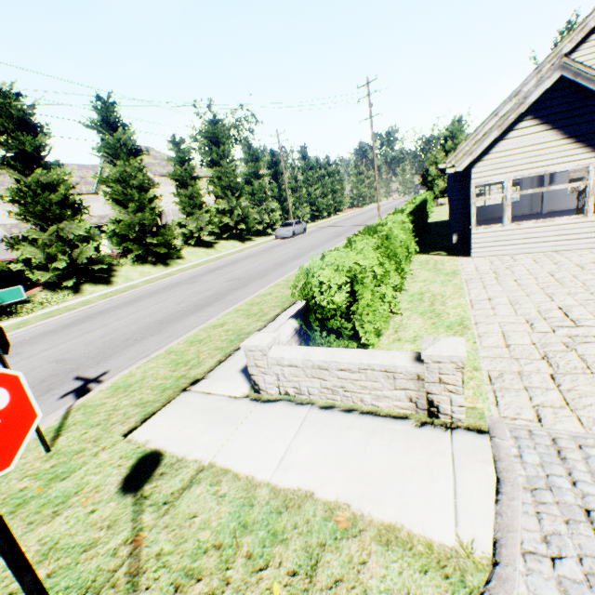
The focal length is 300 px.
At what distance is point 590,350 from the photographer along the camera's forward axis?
446cm

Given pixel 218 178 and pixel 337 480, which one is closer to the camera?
pixel 337 480

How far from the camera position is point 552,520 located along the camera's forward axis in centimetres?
236

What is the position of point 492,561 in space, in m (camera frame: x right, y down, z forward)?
(1.40, 1.90, 2.14)

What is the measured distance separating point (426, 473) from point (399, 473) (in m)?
0.25

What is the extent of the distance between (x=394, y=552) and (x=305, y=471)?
1.08 m

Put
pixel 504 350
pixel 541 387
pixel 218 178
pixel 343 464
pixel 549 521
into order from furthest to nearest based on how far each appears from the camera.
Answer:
pixel 218 178, pixel 504 350, pixel 541 387, pixel 343 464, pixel 549 521

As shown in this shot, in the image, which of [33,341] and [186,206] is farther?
[186,206]

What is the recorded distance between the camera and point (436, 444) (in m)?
3.19

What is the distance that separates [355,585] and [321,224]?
1636 inches

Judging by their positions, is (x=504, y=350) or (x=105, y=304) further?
(x=105, y=304)

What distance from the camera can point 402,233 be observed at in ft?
28.7

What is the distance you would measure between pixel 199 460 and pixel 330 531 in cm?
177

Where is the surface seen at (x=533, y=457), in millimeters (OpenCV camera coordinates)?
(2319, 1578, 2928)

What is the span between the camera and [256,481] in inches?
123

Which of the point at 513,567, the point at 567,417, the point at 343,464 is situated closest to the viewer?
the point at 513,567

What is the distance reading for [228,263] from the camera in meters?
20.4

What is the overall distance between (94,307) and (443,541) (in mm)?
15835

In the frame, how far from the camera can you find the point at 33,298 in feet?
53.4

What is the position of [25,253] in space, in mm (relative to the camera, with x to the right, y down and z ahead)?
(-14161, -2300, 15492)

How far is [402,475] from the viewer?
291cm

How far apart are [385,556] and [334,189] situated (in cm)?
6110

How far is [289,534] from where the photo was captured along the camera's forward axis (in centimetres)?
256
